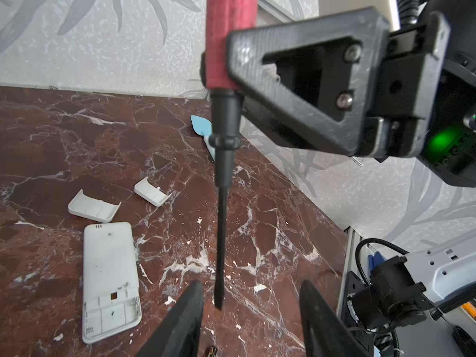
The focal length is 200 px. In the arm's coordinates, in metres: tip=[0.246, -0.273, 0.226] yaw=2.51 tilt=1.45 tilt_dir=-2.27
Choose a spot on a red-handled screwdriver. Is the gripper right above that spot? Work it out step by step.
Red-handled screwdriver: pixel (220, 52)
Spot straight below the gripper: below the image
Error right in the image ≈ -0.054 m
Error up in the image ≈ 0.047 m
Image right, in the arm's axes = (cos(yaw), sin(yaw)) = (cos(2.51), sin(2.51)) = (-0.807, 0.590)
Image up, in the arm's axes = (-sin(yaw), cos(yaw)) = (-0.590, -0.807)
Move = error right × image right + error up × image up = -0.054 × (-0.807, 0.590) + 0.047 × (-0.590, -0.807) = (0.016, -0.070) m
Goal = tip + move = (0.246, -0.273) + (0.016, -0.070) = (0.262, -0.343) m
Distance to move = √(0.016² + (-0.070)²) = 0.072 m
Lined up (within 0.02 m)? 0.072 ≥ 0.02, so no
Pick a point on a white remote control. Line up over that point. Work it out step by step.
White remote control: pixel (108, 271)
Spot straight below the gripper: below the image
Error right in the image ≈ -0.086 m
Error up in the image ≈ 0.092 m
Image right, in the arm's axes = (cos(yaw), sin(yaw)) = (cos(2.51), sin(2.51)) = (-0.807, 0.590)
Image up, in the arm's axes = (-sin(yaw), cos(yaw)) = (-0.590, -0.807)
Move = error right × image right + error up × image up = -0.086 × (-0.807, 0.590) + 0.092 × (-0.590, -0.807) = (0.015, -0.125) m
Goal = tip + move = (0.246, -0.273) + (0.015, -0.125) = (0.261, -0.398) m
Distance to move = √(0.015² + (-0.125)²) = 0.126 m
Lined up before moving (within 0.02 m)? 0.126 ≥ 0.02, so no
